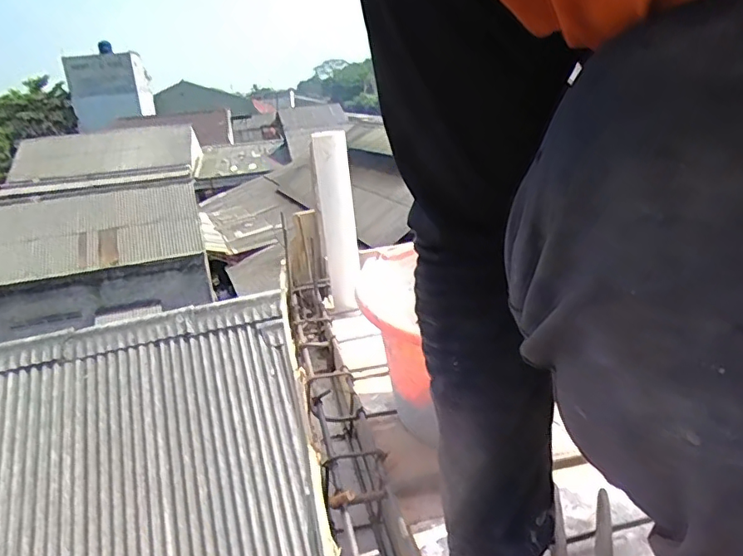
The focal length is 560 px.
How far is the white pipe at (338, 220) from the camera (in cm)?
102.5
